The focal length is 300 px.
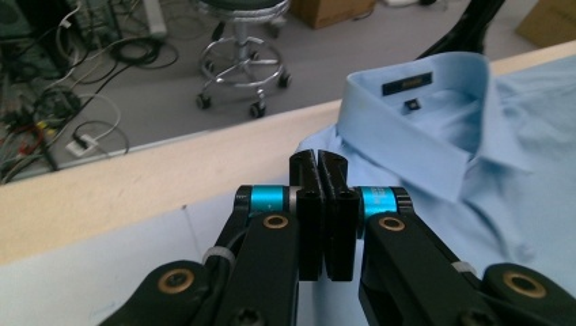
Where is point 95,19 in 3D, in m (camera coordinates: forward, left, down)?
(1.205, 0.794, -0.591)

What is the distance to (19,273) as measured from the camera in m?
0.17

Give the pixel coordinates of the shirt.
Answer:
(435, 136)

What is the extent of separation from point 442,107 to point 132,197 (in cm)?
26.6

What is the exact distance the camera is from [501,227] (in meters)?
0.21

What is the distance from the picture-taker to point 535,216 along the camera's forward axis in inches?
8.91

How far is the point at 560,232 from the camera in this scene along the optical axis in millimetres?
225

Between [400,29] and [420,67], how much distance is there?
1.77 meters

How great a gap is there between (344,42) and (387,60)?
9.86 inches

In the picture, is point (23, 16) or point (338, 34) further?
point (338, 34)

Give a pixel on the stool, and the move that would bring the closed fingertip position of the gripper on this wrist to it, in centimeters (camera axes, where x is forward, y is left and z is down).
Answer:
(242,52), offset (100.8, 18.5, -42.9)

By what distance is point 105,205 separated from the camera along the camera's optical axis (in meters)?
0.22

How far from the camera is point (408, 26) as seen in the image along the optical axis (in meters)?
1.79

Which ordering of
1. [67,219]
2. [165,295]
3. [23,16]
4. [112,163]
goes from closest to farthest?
[165,295], [67,219], [112,163], [23,16]

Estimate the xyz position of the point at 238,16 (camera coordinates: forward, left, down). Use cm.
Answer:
(85.2, 14.5, -42.3)

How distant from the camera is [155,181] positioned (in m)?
0.24

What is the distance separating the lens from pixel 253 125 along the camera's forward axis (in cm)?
28.9

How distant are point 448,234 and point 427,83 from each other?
12.5 centimetres

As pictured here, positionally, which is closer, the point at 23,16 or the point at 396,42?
the point at 23,16
